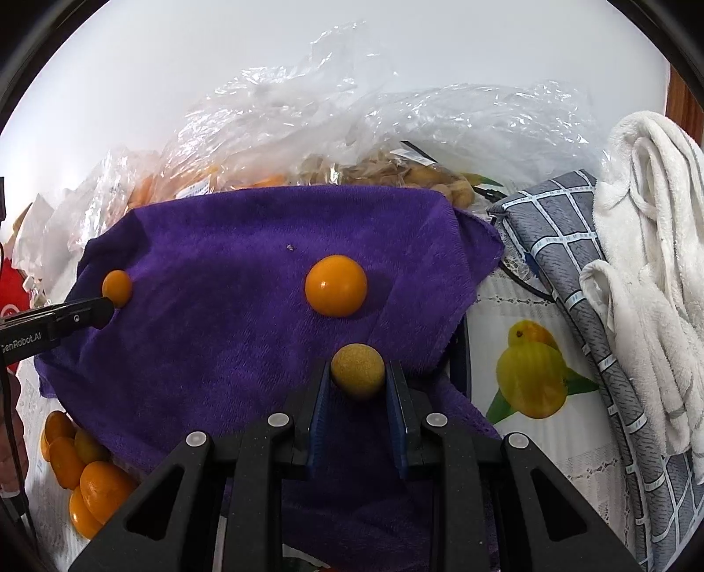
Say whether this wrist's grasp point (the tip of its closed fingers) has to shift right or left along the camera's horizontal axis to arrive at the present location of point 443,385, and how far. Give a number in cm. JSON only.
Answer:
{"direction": "right", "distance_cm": 3.6}

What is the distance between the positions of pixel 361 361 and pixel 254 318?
8.0 centimetres

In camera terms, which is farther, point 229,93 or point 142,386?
point 229,93

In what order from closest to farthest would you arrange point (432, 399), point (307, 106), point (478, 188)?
point (432, 399) → point (307, 106) → point (478, 188)

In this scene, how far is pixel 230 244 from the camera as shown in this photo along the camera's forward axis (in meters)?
0.207

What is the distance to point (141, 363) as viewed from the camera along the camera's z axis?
0.139m

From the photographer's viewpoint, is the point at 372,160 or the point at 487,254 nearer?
the point at 487,254

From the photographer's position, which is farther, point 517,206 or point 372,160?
point 372,160

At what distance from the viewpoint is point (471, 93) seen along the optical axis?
0.435 feet

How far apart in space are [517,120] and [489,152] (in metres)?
0.050

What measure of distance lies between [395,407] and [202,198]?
0.234 metres

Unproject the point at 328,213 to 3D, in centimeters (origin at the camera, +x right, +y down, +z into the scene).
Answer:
(-2.2, -6.4, 19.6)

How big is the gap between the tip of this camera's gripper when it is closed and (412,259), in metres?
0.078

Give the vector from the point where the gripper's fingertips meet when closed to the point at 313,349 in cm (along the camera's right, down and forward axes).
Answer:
(-2.5, -1.0, 1.3)

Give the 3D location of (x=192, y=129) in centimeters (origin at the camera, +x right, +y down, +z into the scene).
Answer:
(-17.7, -18.3, 20.9)

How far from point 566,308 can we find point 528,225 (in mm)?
62

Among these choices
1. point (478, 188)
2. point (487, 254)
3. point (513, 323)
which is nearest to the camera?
point (513, 323)

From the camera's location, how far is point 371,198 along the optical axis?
0.607 ft

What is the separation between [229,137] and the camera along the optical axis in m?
0.214

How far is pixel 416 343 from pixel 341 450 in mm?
60

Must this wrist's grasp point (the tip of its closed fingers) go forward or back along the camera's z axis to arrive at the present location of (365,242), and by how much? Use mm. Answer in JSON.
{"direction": "forward", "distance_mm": 61}

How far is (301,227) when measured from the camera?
20.3 cm

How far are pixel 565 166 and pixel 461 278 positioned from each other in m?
0.185

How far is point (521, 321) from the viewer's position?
0.493ft

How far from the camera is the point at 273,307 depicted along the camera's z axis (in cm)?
16.2

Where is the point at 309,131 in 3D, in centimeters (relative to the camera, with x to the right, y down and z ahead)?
(-4.1, -14.4, 19.8)

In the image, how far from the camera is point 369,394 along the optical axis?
0.367ft
